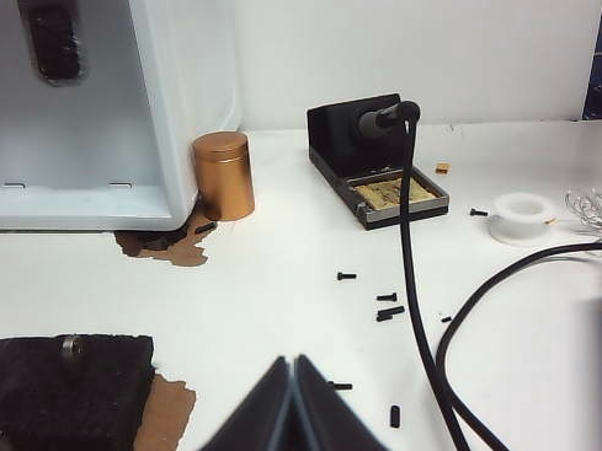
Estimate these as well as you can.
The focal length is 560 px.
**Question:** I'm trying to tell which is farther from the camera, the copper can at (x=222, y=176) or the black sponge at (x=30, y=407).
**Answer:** the copper can

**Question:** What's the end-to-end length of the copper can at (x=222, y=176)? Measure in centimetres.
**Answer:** 7.5 centimetres

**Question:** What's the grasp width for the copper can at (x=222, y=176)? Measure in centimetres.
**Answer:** 4.5 centimetres

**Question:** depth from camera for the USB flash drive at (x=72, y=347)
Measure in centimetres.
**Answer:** 29.4 centimetres

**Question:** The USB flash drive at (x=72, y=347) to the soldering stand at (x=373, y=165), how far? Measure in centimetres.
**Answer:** 31.7 centimetres

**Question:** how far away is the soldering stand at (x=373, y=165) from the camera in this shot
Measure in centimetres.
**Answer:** 51.5 centimetres

